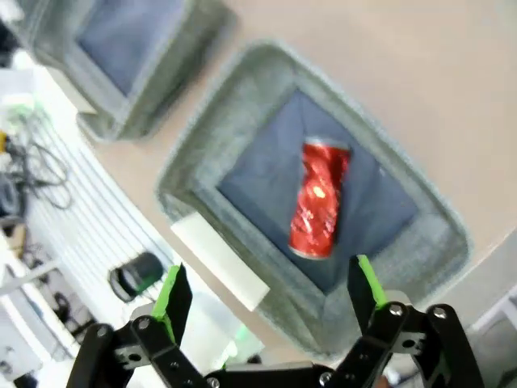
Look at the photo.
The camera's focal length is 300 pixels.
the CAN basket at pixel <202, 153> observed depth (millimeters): 353
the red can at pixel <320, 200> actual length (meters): 0.13
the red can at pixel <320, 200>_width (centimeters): 5
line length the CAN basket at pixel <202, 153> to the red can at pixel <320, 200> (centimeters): 15
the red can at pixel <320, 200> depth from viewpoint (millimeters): 312
